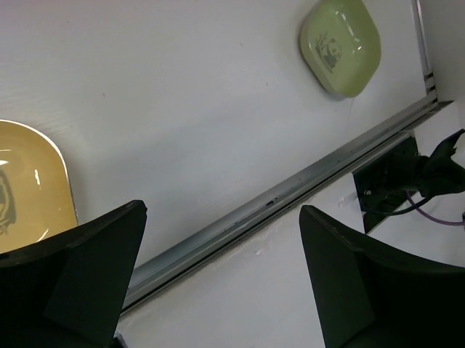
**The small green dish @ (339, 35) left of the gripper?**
no

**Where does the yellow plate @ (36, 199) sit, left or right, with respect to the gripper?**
left

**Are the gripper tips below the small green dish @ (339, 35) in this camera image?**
yes

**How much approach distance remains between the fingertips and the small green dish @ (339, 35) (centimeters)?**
38.4

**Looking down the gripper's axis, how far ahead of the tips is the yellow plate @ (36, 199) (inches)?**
2.7

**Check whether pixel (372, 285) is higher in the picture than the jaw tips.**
no

